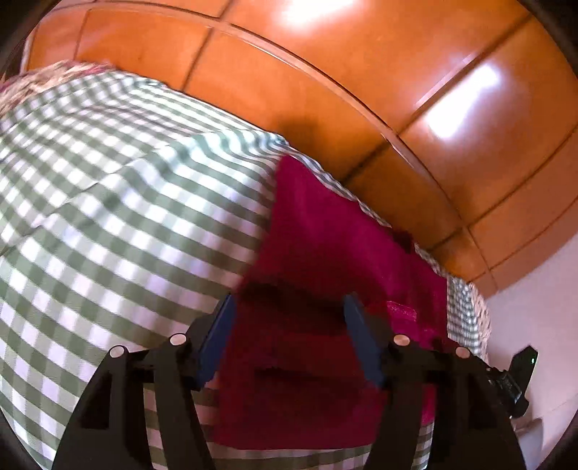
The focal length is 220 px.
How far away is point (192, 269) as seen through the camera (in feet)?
0.51

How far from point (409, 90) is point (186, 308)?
1.456 feet

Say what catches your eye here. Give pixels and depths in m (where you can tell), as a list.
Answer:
- glossy orange-brown panelled headboard [361, 90]: 0.296 m
- green-and-white checked bedsheet [126, 216]: 0.141 m
- white wall [534, 307]
- dark red cloth [325, 235]: 0.225 m

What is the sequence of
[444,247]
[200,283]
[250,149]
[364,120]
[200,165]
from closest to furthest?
[200,283]
[200,165]
[250,149]
[364,120]
[444,247]

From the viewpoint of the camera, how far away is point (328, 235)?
0.23 metres

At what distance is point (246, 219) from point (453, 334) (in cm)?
57.2

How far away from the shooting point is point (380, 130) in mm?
348

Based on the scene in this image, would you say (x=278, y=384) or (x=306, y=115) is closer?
(x=278, y=384)

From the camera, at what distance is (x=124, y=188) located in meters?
0.14

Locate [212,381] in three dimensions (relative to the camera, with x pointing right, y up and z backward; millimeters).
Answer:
(-50, -91, -122)

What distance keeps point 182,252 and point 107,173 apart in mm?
97

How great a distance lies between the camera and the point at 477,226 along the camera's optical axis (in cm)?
47.9

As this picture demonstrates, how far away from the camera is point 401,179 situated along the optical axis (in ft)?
1.37

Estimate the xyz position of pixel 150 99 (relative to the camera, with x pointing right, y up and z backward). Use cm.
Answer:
(-20.1, 21.4, -22.8)

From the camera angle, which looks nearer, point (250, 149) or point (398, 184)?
point (250, 149)

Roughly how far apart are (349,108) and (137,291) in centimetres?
39.7

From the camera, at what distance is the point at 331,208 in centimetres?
24.8

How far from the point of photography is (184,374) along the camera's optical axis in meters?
0.06
